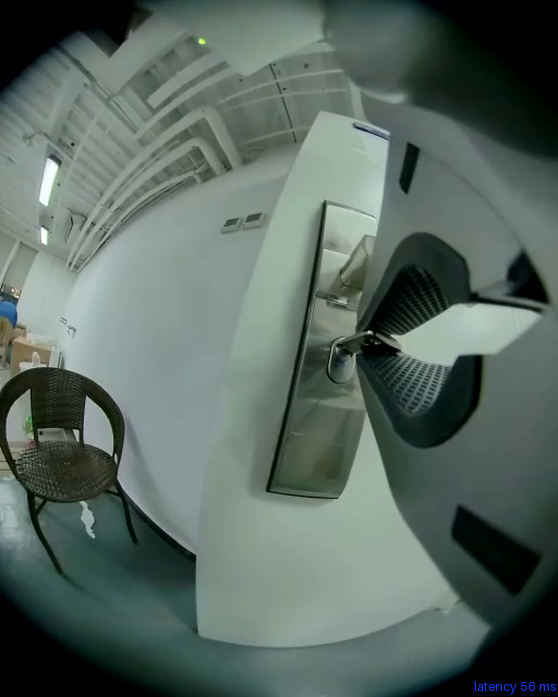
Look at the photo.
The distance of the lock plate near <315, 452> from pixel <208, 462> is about 10 centimeters.
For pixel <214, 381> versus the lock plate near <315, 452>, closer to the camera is the lock plate near <315, 452>.
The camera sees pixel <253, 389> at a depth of 14 centimeters.
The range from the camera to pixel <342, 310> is 14 centimeters.
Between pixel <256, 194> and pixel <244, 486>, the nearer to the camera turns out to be pixel <244, 486>.
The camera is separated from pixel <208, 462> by 13 centimeters.
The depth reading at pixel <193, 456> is 45 centimeters.
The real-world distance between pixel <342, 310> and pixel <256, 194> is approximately 89 centimeters.
